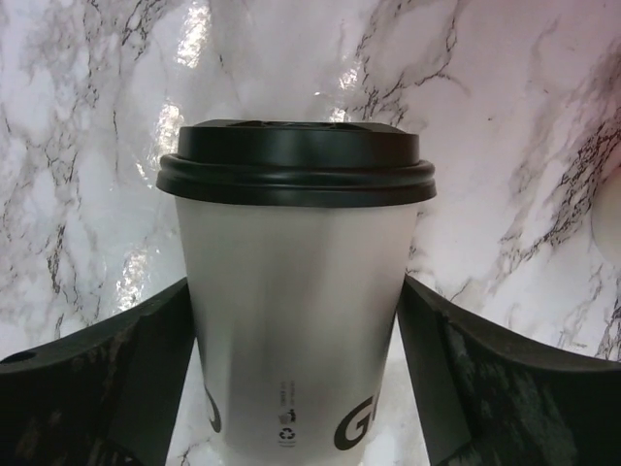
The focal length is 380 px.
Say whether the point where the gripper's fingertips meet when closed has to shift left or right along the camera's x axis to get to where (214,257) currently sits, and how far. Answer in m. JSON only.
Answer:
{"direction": "left", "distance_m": 0.021}

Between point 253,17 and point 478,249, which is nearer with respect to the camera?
point 253,17

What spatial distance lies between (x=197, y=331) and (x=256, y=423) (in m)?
0.035

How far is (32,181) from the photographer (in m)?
0.165

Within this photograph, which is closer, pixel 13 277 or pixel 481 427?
pixel 481 427

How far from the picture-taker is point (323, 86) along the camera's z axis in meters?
0.175

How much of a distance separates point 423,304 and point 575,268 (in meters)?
0.137

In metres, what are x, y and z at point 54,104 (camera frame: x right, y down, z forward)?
(-0.112, -0.057, 0.163)

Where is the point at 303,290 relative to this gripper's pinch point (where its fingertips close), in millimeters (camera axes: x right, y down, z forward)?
(3, -5, -50)

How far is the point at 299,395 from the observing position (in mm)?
112

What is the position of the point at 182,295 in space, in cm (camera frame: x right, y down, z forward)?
(-4.3, 2.0, 12.6)

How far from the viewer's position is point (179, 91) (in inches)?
6.63

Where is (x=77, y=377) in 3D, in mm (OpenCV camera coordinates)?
(-44, 26, 70)

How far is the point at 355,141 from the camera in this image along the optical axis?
9.5 cm

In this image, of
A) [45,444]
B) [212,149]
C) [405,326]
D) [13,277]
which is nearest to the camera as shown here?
[45,444]

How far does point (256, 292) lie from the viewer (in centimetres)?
10.1

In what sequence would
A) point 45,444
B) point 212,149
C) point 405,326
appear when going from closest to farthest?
point 45,444 → point 212,149 → point 405,326

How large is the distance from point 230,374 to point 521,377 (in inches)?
3.27

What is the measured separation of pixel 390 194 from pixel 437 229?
101 mm

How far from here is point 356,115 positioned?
17.8 cm

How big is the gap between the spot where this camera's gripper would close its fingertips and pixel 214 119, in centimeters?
8.2

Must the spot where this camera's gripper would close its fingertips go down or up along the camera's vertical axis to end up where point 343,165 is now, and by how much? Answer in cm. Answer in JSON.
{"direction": "up", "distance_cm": 3.7}

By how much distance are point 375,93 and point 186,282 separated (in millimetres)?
120

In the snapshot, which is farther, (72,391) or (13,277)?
(13,277)

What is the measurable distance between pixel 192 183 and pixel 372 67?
119 mm

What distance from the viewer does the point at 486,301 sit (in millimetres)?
195

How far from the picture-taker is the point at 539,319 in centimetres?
19.9
